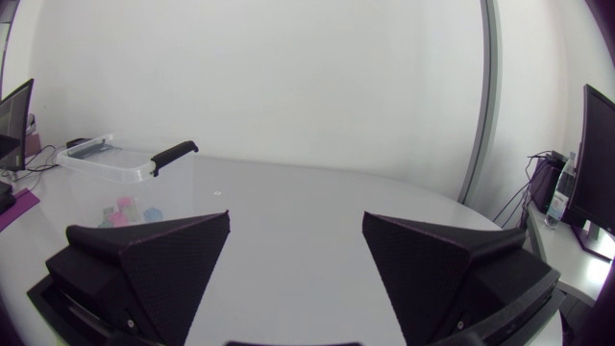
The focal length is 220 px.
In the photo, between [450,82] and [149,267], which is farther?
[450,82]

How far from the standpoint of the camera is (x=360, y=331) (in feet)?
0.692

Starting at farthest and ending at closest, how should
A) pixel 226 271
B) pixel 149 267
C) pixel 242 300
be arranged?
pixel 226 271, pixel 242 300, pixel 149 267

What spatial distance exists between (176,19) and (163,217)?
79.0 centimetres

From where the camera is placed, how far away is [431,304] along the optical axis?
0.046 metres

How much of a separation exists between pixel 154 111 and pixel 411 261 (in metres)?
0.991

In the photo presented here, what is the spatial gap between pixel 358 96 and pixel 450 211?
1.579 ft

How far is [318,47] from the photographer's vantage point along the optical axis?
2.183 ft

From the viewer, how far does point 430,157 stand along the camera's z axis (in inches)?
30.10

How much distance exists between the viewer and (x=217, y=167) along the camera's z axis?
0.716m

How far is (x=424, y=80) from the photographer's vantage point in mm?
673

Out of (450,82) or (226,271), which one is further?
(450,82)

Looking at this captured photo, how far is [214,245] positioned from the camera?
0.084 meters

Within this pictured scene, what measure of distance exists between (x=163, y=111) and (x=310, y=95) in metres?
0.600

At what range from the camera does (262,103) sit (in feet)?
2.422

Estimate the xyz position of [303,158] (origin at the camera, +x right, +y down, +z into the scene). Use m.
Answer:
(0.016, -0.014, 0.794)

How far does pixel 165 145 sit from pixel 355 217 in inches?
17.38

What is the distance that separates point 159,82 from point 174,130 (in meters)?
0.216

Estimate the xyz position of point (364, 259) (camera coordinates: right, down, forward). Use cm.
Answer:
(11.8, 17.4, 35.3)

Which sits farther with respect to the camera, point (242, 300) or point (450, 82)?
point (450, 82)

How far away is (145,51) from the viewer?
0.679 metres

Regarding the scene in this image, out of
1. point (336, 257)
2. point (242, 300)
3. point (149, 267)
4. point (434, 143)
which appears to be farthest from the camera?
point (434, 143)

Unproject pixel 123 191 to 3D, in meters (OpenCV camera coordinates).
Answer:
(-0.234, 0.040, 0.221)
